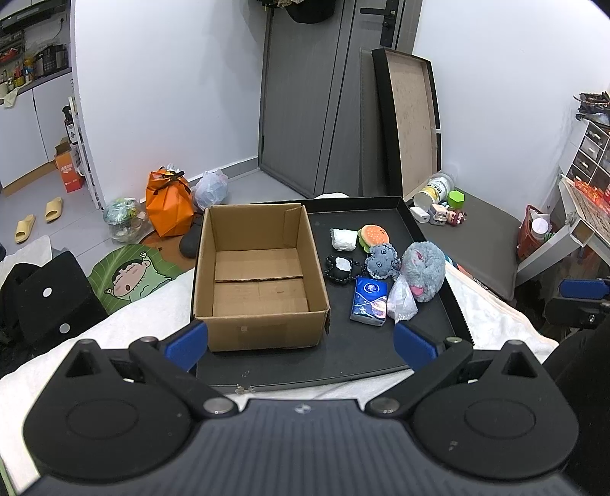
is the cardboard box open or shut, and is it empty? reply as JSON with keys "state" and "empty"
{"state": "open", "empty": true}
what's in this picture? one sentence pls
A black gripper with blue pads faces a dark tray holding a cardboard box and a few small soft items, in a room with bags and slippers on the floor.
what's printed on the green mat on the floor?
a cartoon character's face
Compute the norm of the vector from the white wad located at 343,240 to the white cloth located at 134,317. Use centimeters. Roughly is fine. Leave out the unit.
37
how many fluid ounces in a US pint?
16 fluid ounces
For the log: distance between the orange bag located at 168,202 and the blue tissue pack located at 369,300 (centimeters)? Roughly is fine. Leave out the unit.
94
